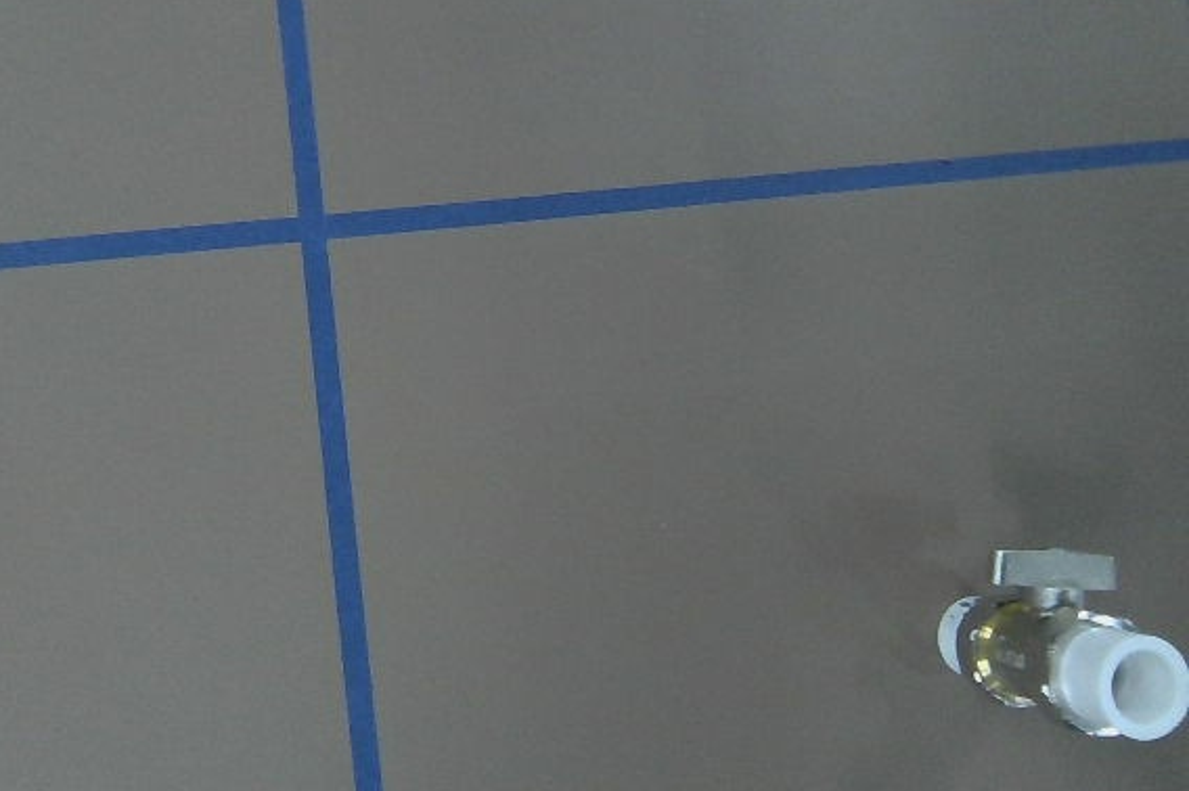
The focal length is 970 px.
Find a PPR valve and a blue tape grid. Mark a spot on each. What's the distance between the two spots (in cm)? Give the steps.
PPR valve: at (1028, 643), depth ≈ 35.2 cm
Blue tape grid: at (312, 227), depth ≈ 38.5 cm
Gap in the image plane ≈ 30.9 cm
Depth gap = 38.5 − 35.2 = 3.3 cm
Straight-line distance = √(gap in the image plane² + depth gap²) = √(30.9² + 3.3²) = 31.1 cm
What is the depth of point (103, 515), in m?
0.367
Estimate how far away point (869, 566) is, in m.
0.406
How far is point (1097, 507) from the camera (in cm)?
42.1
